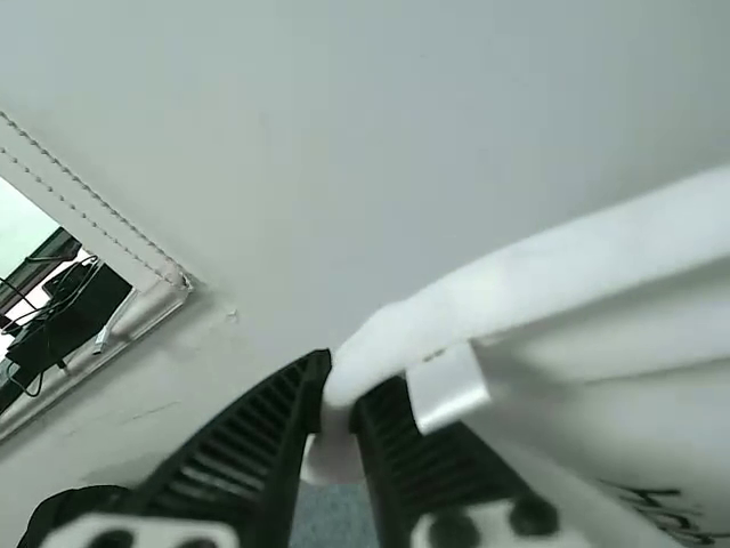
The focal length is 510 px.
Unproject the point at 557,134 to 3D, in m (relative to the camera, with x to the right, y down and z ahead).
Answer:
(0.196, -0.142, 0.521)

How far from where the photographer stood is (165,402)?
75.8 cm

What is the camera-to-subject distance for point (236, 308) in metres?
0.659

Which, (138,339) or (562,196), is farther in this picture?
(138,339)

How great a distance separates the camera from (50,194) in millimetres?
579

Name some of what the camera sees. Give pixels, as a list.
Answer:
- small sewn label (445, 387)

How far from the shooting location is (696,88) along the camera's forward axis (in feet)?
1.594

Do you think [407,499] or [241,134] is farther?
[241,134]

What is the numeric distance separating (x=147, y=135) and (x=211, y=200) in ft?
0.300

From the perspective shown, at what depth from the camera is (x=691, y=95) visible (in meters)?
0.490

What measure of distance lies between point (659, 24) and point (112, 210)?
1.914 feet

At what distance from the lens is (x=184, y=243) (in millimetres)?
609

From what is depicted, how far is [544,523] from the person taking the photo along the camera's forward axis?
7.4cm

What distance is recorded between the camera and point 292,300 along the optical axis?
0.649 m

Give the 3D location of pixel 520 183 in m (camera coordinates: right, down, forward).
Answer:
(0.169, -0.098, 0.553)

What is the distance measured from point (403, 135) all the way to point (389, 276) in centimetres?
17.4

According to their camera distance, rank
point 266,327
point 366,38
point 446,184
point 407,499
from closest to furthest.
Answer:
point 407,499, point 366,38, point 446,184, point 266,327

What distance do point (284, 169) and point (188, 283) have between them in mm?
198
